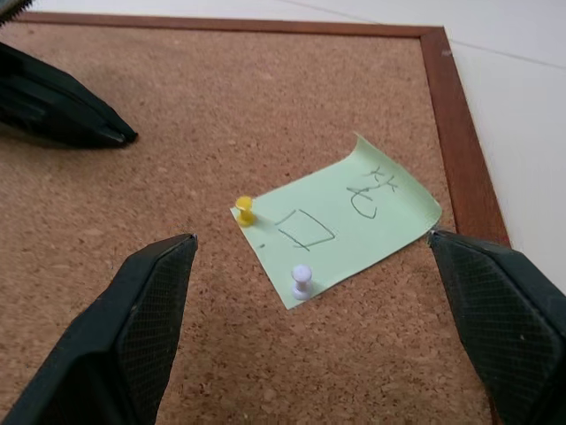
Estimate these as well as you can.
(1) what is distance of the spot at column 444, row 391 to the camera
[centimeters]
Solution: That's 9.9 cm.
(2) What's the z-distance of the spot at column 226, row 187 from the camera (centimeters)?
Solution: I'd estimate 15.4 cm.
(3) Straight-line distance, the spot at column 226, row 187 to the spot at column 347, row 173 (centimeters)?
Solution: approx 5.4 cm
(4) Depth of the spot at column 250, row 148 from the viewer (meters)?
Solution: Maybe 0.170 m.
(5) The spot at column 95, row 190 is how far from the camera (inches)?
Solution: That's 6.1 in.
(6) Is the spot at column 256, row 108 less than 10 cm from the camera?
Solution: No
